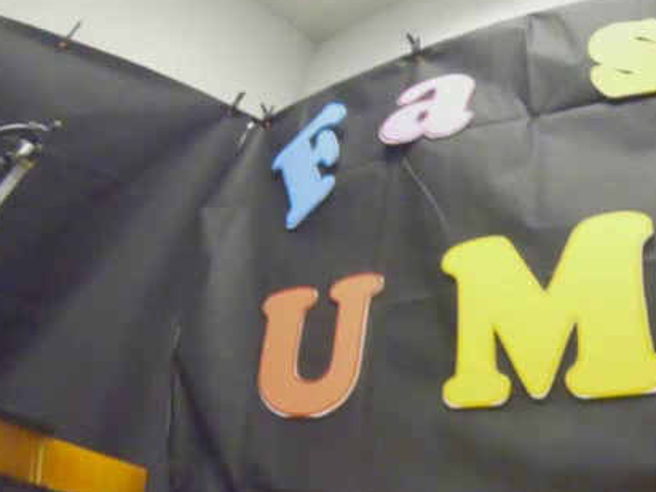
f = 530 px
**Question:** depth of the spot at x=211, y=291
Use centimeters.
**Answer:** 140.7 cm

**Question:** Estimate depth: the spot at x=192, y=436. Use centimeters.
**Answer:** 119.4 cm

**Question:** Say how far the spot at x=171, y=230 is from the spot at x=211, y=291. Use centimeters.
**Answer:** 27.7 cm

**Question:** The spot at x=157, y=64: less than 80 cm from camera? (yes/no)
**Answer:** no

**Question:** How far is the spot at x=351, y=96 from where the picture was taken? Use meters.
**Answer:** 1.429 m

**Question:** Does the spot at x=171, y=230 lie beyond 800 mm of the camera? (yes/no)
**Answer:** yes

